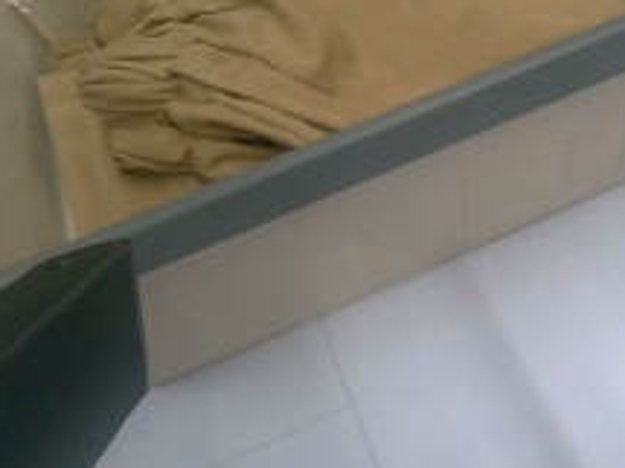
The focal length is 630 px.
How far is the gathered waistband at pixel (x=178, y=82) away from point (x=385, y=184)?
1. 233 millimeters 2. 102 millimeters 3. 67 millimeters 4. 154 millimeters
2.
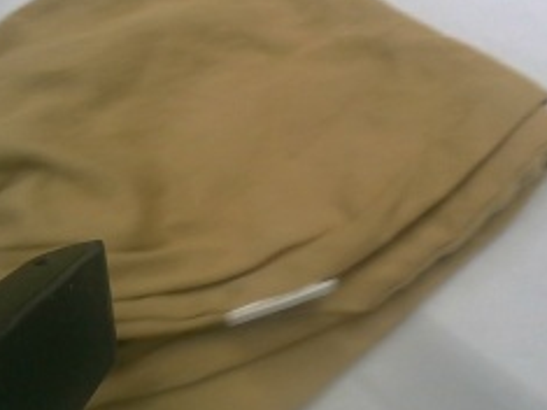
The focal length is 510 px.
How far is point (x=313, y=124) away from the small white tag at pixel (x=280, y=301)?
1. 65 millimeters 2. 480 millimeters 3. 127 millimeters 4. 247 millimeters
1.
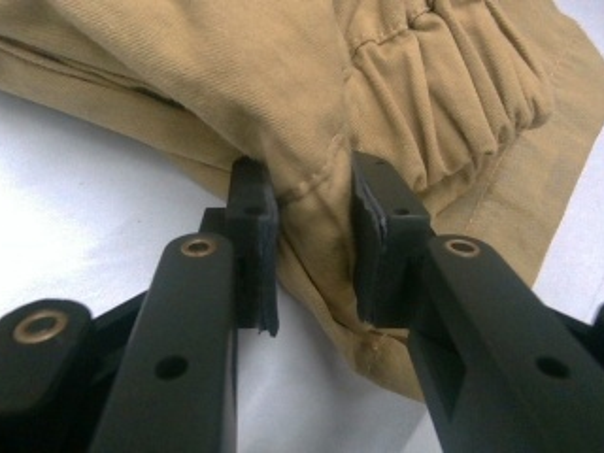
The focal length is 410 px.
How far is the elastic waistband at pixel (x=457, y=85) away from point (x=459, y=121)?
9 millimeters.
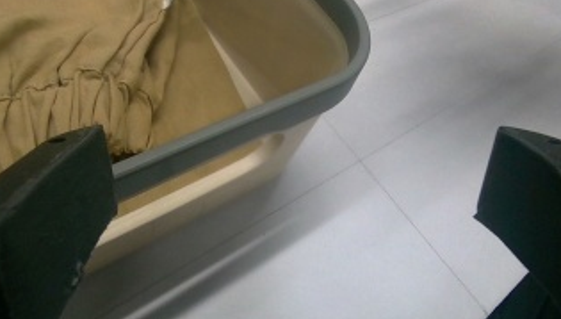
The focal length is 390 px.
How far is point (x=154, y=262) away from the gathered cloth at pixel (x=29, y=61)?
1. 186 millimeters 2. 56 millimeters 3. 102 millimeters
3.
